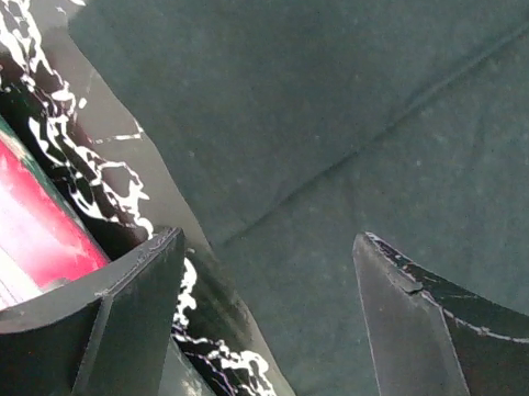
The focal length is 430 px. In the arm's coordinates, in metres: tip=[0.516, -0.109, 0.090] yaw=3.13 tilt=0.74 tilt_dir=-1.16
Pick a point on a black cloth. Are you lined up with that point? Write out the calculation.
Black cloth: at (407, 81)
Spot straight below the gripper: (319, 198)
Error right in the picture ≈ 0.038 m
Error up in the picture ≈ 0.057 m
Picture right, in the arm's axes = (cos(yaw), sin(yaw)) = (cos(3.13), sin(3.13)) = (-1.000, 0.012)
Picture up, in the arm's axes = (-sin(yaw), cos(yaw)) = (-0.012, -1.000)
Move = error right × picture right + error up × picture up = 0.038 × (-1.000, 0.012) + 0.057 × (-0.012, -1.000) = (-0.039, -0.057) m
New position = tip + move = (0.516, -0.109) + (-0.039, -0.057) = (0.477, -0.166) m
Length of the move = √((-0.039)² + (-0.057)²) = 0.069 m
Lined up (within 0.02 m)? 0.069 ≥ 0.02, so no
